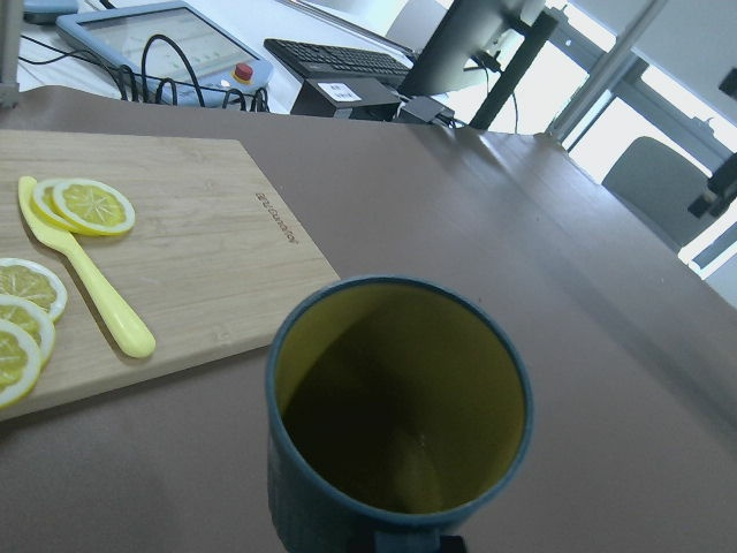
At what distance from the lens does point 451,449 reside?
19.0cm

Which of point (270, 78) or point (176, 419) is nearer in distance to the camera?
point (176, 419)

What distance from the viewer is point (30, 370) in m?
0.292

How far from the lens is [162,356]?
34.8 centimetres

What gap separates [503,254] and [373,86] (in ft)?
1.641

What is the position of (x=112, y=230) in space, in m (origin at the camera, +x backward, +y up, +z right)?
(-0.387, 0.035, -0.186)

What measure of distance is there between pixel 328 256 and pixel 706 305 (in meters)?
0.865

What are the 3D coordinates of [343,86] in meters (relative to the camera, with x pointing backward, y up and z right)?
(-0.983, 0.353, -0.047)

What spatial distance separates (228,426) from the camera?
0.357 meters

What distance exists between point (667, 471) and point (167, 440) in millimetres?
527

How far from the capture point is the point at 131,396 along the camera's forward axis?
338mm

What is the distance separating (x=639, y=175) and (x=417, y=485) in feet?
7.450

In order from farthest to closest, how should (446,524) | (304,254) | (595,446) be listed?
(595,446) > (304,254) > (446,524)

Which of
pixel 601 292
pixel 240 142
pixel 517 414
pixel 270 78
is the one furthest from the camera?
pixel 270 78

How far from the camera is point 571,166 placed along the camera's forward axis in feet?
4.111

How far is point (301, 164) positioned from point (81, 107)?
0.236 metres

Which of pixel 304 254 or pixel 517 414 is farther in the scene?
pixel 304 254

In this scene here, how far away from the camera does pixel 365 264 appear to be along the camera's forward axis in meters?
0.567

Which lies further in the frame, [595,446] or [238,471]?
[595,446]

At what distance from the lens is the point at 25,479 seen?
277 mm

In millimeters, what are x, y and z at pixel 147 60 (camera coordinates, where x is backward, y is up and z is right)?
(-782, 321, -323)

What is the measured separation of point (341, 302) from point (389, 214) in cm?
50.3

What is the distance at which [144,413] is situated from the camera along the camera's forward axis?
0.335m
